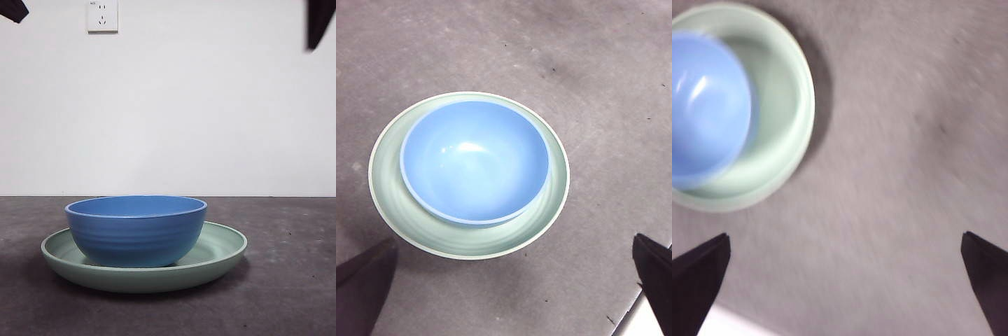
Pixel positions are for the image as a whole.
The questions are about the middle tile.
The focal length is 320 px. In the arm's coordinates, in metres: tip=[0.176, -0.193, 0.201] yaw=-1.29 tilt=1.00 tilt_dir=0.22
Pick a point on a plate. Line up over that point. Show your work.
Plate: at (407, 218)
Going straight down, the gripper lands at: (497, 332)
Offset right in the image ≈ -0.078 m
Offset up in the image ≈ 0.072 m
Image right, in the arm's axes = (cos(yaw), sin(yaw)) = (cos(-1.29), sin(-1.29)) = (0.277, -0.961)
Image up, in the arm's axes = (-sin(yaw), cos(yaw)) = (0.961, 0.277)
Move = offset right × image right + offset up × image up = -0.078 × (0.277, -0.961) + 0.072 × (0.961, 0.277) = (0.048, 0.095) m
New position = tip + move = (0.176, -0.193) + (0.048, 0.095) = (0.224, -0.098) m
Length of the move = √(0.048² + 0.095²) = 0.106 m
Lined up already (within 0.02 m)? 0.106 ≥ 0.02, so no
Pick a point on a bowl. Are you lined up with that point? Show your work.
Bowl: at (474, 159)
Going straight down, the gripper lands at: (497, 332)
Offset right in the image ≈ -0.031 m
Offset up in the image ≈ 0.162 m
Image right, in the arm's axes = (cos(yaw), sin(yaw)) = (cos(-1.29), sin(-1.29)) = (0.277, -0.961)
Image up, in the arm's axes = (-sin(yaw), cos(yaw)) = (0.961, 0.277)
Move = offset right × image right + offset up × image up = -0.031 × (0.277, -0.961) + 0.162 × (0.961, 0.277) = (0.147, 0.075) m
New position = tip + move = (0.176, -0.193) + (0.147, 0.075) = (0.323, -0.118) m
Length of the move = √(0.147² + 0.075²) = 0.165 m
Lined up (within 0.02 m)? 0.165 ≥ 0.02, so no
